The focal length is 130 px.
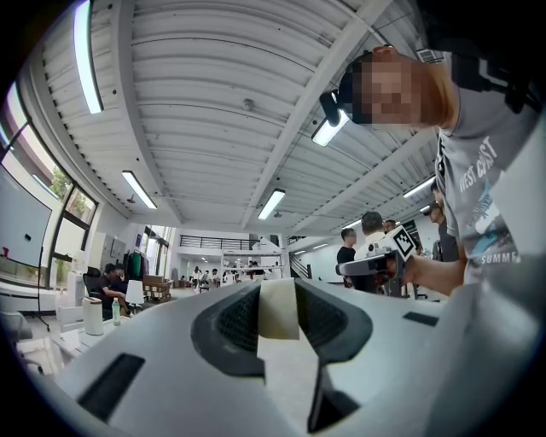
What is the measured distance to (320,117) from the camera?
129.7 cm

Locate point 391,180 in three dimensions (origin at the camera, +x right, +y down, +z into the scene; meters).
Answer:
(2.819, -0.917, 2.442)

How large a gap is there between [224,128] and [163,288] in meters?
4.805

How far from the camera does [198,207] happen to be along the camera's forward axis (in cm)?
309.1

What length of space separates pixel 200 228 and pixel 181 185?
74.55 inches

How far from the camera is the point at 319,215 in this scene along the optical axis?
12.290 feet

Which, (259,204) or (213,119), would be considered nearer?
(213,119)

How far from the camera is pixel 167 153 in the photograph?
1499mm

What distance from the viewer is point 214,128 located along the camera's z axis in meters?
1.339

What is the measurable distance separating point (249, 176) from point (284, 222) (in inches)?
97.61

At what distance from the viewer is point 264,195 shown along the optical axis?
113.55 inches

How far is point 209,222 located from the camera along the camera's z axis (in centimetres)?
390.0

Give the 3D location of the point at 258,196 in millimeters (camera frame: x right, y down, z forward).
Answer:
(-327, -436, 2580)

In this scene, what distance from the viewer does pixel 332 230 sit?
5589 mm

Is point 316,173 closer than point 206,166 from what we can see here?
No

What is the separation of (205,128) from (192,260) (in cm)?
735.0
